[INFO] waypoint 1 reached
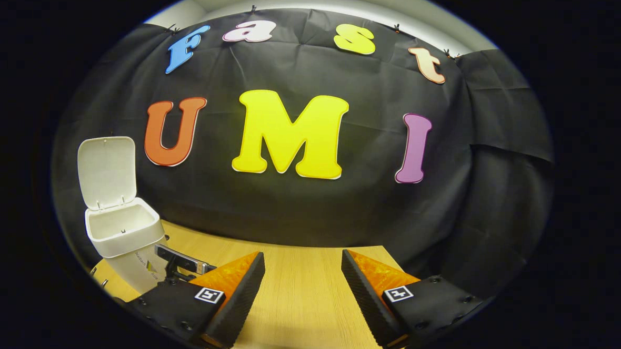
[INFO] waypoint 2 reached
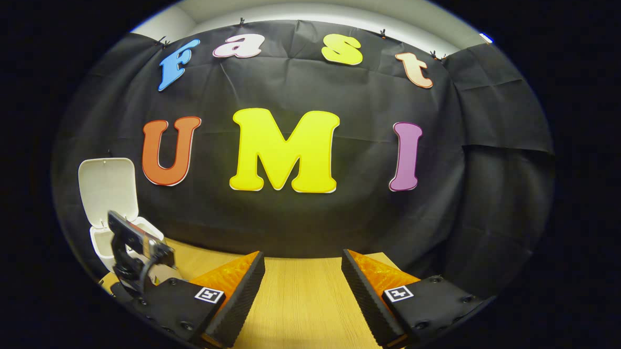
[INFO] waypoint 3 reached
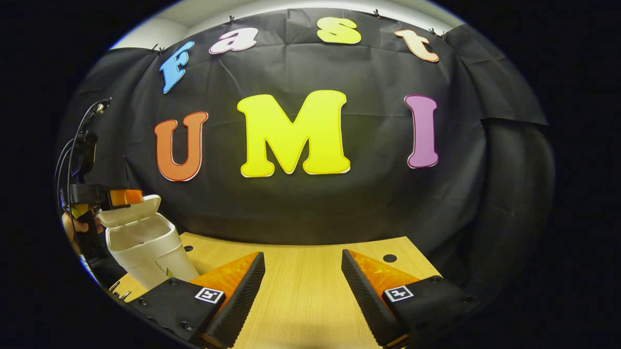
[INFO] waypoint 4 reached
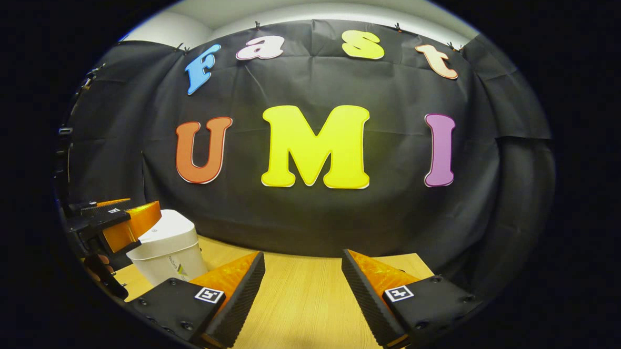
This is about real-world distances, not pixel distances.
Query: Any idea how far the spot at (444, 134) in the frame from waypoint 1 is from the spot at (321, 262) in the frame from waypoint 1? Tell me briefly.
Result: Around 89.5 cm.
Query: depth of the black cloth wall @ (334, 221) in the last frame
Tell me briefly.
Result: Looks like 65.1 cm.
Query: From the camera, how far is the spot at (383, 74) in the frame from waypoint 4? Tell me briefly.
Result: About 58.5 cm from the camera.
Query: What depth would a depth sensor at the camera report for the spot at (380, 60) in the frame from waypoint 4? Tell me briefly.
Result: About 59.4 cm.
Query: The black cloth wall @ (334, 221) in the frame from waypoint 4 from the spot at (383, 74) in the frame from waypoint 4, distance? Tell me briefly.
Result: ~76.5 cm
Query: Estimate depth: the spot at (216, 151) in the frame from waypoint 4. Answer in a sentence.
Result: It's roughly 70.6 cm from the lens.
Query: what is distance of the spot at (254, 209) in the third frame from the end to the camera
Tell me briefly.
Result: Close to 65.2 cm.
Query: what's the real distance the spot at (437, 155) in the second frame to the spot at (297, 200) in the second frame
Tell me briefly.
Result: Around 74.4 cm.
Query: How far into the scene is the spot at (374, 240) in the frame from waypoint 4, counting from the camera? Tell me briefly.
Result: Somewhere near 64.6 cm.
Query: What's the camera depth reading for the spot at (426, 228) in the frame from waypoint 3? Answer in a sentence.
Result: Its depth is about 67.6 cm.
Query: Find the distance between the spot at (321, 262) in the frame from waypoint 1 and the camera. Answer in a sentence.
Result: The camera is 63.9 cm from the spot at (321, 262) in the frame from waypoint 1.
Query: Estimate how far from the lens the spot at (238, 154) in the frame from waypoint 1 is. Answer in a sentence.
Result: It's roughly 61.2 cm from the lens.
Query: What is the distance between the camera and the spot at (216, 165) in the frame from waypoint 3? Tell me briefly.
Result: Close to 64.2 cm.
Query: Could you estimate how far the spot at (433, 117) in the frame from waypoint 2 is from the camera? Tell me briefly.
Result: About 67.7 cm from the camera.
